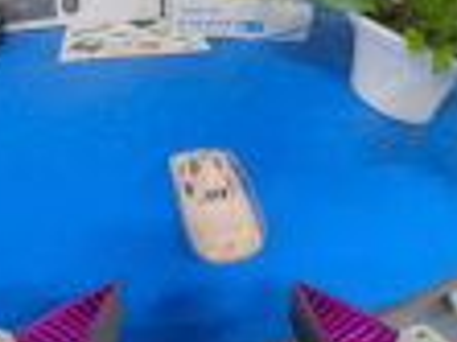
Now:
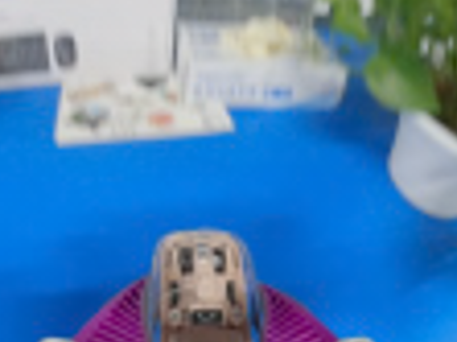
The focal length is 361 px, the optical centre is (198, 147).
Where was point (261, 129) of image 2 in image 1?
[237, 55]
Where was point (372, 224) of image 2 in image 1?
[332, 118]
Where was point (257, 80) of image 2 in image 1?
[232, 15]
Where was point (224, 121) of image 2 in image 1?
[203, 46]
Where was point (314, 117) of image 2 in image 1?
[285, 46]
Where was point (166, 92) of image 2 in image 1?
[155, 29]
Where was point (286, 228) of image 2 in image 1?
[252, 114]
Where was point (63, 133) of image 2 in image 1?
[66, 57]
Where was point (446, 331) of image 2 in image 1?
[412, 205]
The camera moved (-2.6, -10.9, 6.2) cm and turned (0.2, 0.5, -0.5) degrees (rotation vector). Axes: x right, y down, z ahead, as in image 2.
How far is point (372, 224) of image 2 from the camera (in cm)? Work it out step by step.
Match in image 1: (332, 118)
Lens distortion: too large to triangulate
Depth by eye ≈ 33.1 cm
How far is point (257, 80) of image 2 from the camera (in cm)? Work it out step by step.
Match in image 1: (232, 15)
Lens distortion: too large to triangulate
Depth by eye ≈ 45.1 cm
